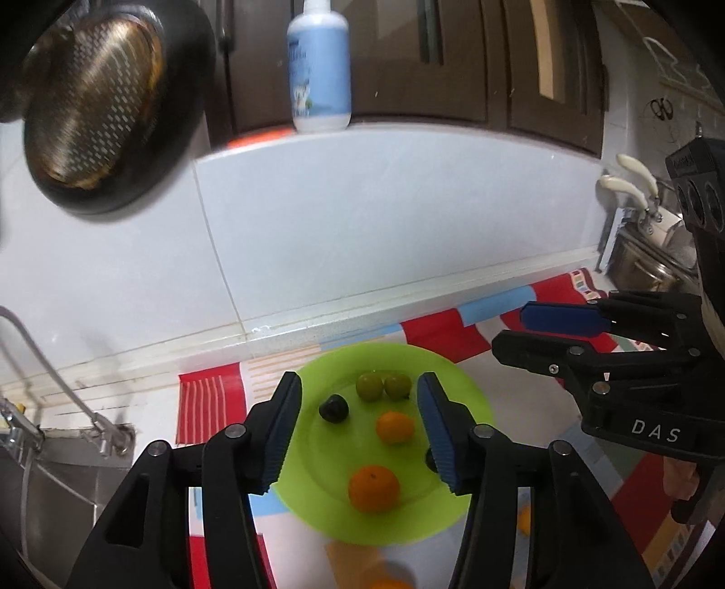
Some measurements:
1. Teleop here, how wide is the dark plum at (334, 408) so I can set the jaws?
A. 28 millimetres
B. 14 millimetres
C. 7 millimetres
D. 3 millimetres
A.
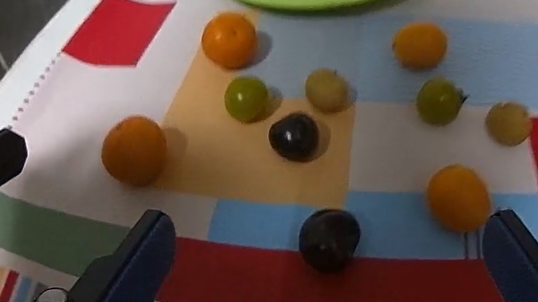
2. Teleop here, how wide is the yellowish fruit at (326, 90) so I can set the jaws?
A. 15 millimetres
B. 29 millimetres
B.
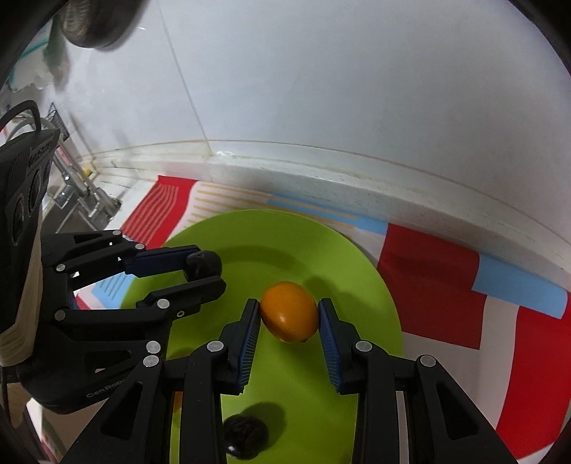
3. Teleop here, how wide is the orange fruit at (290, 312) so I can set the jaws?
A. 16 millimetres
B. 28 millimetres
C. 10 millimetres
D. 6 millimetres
B.
